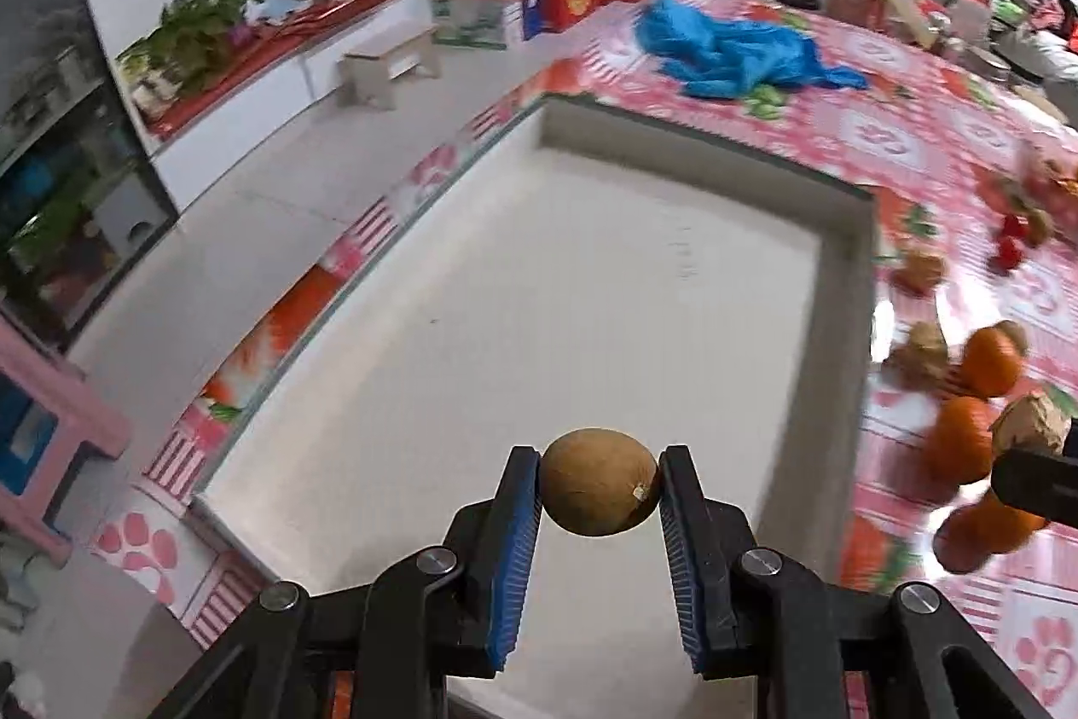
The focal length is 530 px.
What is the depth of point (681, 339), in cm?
23.6
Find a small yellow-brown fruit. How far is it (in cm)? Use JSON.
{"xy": [597, 480], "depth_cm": 10.4}
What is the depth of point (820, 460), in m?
0.20
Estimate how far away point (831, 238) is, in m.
0.28
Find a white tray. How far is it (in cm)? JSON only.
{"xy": [663, 284], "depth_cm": 25.6}
